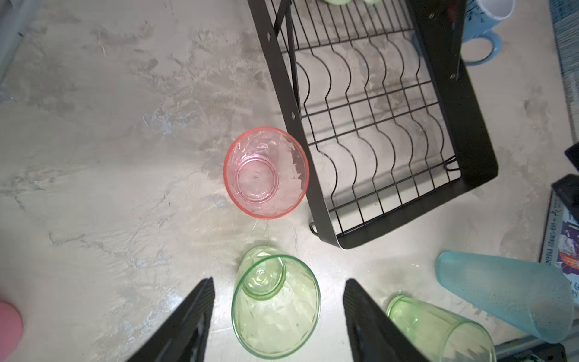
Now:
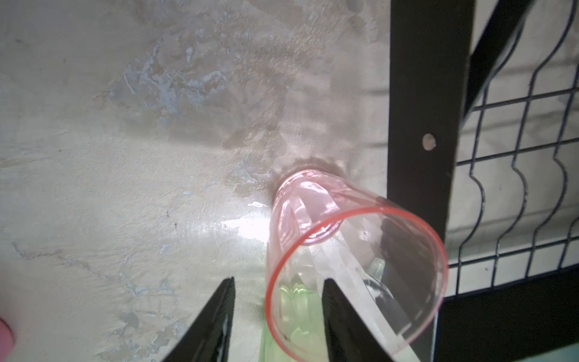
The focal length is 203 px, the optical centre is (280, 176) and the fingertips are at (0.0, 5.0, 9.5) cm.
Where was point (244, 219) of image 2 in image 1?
[216, 194]
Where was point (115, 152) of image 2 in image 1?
[133, 159]
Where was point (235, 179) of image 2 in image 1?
[207, 168]
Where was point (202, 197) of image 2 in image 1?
[187, 181]
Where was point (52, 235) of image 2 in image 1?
[79, 223]
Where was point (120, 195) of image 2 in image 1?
[133, 186]
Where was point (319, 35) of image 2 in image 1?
[244, 91]
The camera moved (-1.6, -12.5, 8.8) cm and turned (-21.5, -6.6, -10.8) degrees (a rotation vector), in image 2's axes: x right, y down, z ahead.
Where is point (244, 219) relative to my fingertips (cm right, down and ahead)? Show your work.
Same point in image 1: (216, 194)
Lens distortion: small
Corrected for the turn = (216, 194) rotated by (21.5, 6.6, 10.8) degrees = (244, 106)
Disparity in y = 106 - 219 = -113 px
Pixels from centre = 106 - 176 = -70 px
Depth = (focal length · move down - pixels from centre · move ahead) / disparity = (203 · (-12.5) - (-70) · 8.8) / (-113) = (-2537.5 - (-616)) / (-113) = -1921.5 / (-113) = 17.0 cm
Right of the camera ≈ -3.0 cm
Down from the camera ≈ 3.4 cm
From the fingertips = (right, down, depth) - fingertips = (-3.0, 3.4, 17.0) - (0.0, 5.0, 9.5) = (-3.0, -1.6, 7.5) cm
Between the fingers? no
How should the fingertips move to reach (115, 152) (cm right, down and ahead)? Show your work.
Same point in image 1: (133, 159)
Lens distortion: small
Corrected for the turn = (133, 159) rotated by (21.5, 6.6, 10.8) degrees = (163, 53)
Disparity in y = 53 - 152 = -99 px
Pixels from centre = 53 - 176 = -123 px
Depth = (focal length · move down - pixels from centre · move ahead) / disparity = (203 · (-12.5) - (-123) · 8.8) / (-99) = (-2537.5 - (-1082.4)) / (-99) = -1455.1 / (-99) = 14.7 cm
Right of the camera = (x - centre x) · depth / focal length = (115 - 280) · 14.7 / 203 = -11.9 cm
Down from the camera = (y - centre y) · depth / focal length = (152 - 176) · 14.7 / 203 = -1.7 cm
From the fingertips = (right, down, depth) - fingertips = (-11.9, -1.7, 14.7) - (0.0, 5.0, 9.5) = (-11.9, -6.7, 5.2) cm
Between the fingers? no
